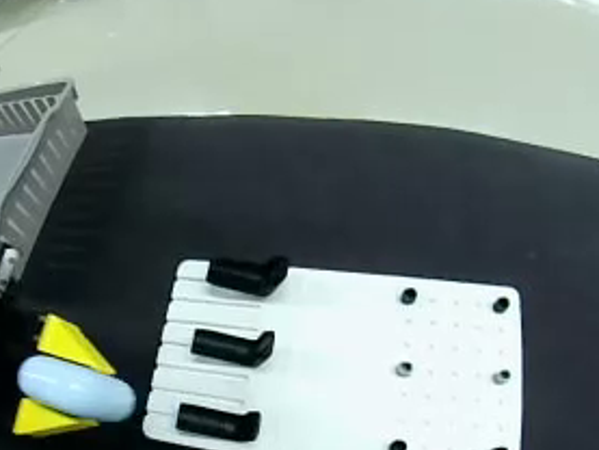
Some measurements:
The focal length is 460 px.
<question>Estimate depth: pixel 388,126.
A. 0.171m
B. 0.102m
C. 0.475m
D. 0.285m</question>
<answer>C</answer>
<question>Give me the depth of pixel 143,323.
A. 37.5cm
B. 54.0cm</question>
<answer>A</answer>
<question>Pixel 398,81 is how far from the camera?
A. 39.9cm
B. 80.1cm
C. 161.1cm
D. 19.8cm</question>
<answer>C</answer>
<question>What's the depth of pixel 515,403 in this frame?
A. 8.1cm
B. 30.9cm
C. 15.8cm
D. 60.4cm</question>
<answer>B</answer>
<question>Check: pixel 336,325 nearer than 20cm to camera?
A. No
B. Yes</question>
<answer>A</answer>
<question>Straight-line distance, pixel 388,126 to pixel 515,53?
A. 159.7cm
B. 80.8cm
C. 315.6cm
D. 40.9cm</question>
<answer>A</answer>
